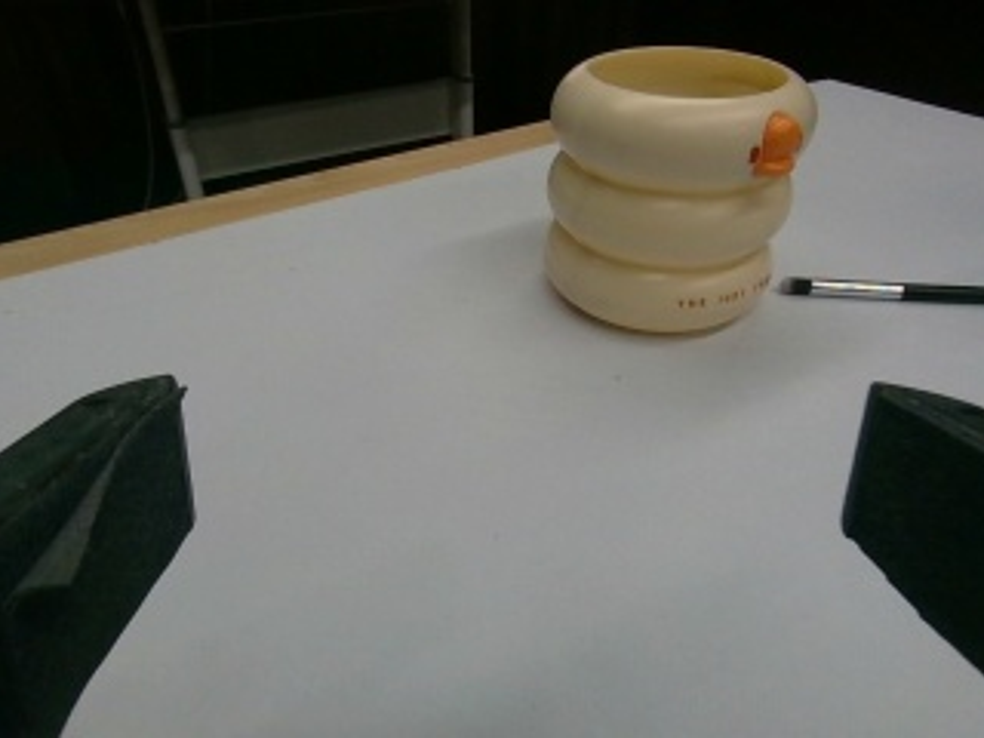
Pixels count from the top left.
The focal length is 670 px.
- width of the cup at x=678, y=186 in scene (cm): 9.7
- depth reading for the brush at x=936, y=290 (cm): 30.9
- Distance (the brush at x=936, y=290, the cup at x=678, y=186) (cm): 15.7
